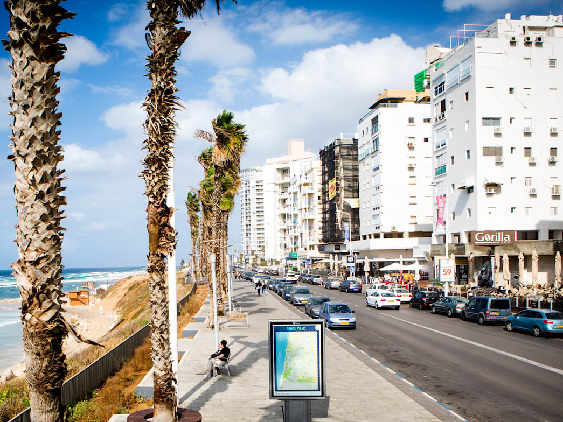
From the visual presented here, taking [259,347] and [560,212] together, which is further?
[560,212]

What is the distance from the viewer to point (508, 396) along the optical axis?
13379mm

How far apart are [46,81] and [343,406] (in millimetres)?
9805

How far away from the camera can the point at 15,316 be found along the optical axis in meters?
57.2

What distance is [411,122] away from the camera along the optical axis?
77246 mm

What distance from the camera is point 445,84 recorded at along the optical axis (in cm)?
5832

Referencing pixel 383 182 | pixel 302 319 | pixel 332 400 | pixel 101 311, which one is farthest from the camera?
pixel 383 182

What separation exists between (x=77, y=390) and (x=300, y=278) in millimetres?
69145

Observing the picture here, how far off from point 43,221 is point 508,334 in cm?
2577

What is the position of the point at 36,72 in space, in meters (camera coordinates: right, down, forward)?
(-2.49, -1.40, 4.85)

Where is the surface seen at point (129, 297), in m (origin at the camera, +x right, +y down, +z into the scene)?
(-21.03, 12.05, 67.39)

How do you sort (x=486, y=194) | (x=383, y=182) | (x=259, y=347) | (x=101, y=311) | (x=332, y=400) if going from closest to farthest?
(x=332, y=400) < (x=259, y=347) < (x=486, y=194) < (x=101, y=311) < (x=383, y=182)

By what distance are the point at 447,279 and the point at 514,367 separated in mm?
21832

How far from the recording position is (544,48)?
173 ft

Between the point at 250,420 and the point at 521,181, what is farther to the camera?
the point at 521,181

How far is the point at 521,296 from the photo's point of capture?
35871 mm

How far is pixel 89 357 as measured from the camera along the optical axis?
17.1 metres

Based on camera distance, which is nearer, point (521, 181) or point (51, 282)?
point (51, 282)

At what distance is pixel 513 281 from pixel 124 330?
36.6 meters

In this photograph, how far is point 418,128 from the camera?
254 feet

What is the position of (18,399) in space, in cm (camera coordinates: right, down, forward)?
(-665, 477, 1206)

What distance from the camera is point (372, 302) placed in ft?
129

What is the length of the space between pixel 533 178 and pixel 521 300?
2208 centimetres
